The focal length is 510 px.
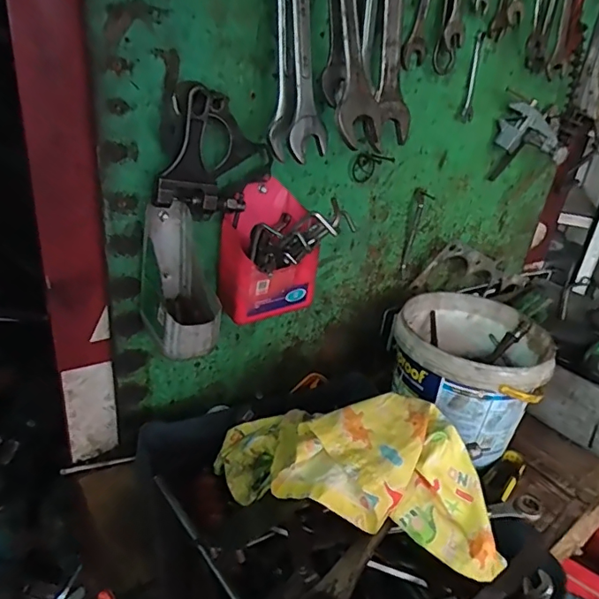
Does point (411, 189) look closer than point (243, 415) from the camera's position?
No

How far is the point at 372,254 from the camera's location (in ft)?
2.472

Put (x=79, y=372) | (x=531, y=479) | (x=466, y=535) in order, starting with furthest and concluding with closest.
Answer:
1. (x=531, y=479)
2. (x=79, y=372)
3. (x=466, y=535)

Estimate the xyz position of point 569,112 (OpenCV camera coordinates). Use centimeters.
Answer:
(44.6, -30.9, 84.2)

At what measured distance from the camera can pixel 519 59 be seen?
0.747 meters

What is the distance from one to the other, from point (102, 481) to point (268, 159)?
0.443 m

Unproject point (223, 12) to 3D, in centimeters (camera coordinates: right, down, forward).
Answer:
(-7.2, -27.5, 48.9)

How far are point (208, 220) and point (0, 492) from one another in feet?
2.992

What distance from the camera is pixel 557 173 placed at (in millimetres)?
953

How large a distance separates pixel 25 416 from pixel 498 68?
1.385 meters

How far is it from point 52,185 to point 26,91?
0.261ft

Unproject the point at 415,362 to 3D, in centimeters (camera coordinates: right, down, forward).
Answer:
(14.9, 8.1, 65.4)

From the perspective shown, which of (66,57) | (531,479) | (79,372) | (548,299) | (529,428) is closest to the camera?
(66,57)

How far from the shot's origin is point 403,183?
72.6cm

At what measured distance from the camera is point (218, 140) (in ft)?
1.712

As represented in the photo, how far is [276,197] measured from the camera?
0.607 metres

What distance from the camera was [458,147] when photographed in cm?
76.2

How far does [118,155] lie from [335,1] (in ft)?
0.837

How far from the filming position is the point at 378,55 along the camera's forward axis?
56.2 centimetres

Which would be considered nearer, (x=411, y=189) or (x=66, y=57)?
(x=66, y=57)

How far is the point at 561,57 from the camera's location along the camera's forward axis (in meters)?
0.740

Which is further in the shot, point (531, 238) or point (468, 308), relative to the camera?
point (531, 238)

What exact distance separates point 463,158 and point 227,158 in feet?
1.353
